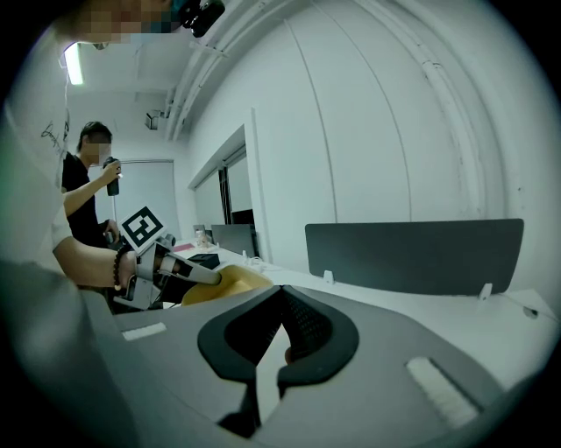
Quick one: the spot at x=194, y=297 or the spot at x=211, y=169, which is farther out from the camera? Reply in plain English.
The spot at x=211, y=169 is further.
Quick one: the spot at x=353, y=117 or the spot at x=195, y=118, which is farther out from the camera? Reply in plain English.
The spot at x=195, y=118 is further.
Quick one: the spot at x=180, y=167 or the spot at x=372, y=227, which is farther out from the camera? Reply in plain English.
The spot at x=180, y=167 is further.
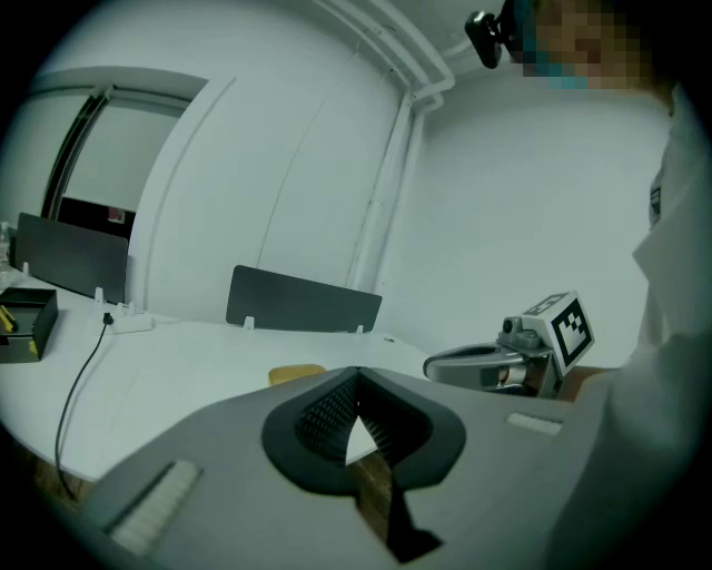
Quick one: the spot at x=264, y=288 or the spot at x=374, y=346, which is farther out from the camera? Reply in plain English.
The spot at x=374, y=346 is further.
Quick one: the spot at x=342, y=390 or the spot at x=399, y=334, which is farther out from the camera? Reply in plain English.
The spot at x=399, y=334 is further.
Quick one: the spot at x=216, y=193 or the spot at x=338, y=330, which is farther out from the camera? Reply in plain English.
The spot at x=338, y=330 is further.
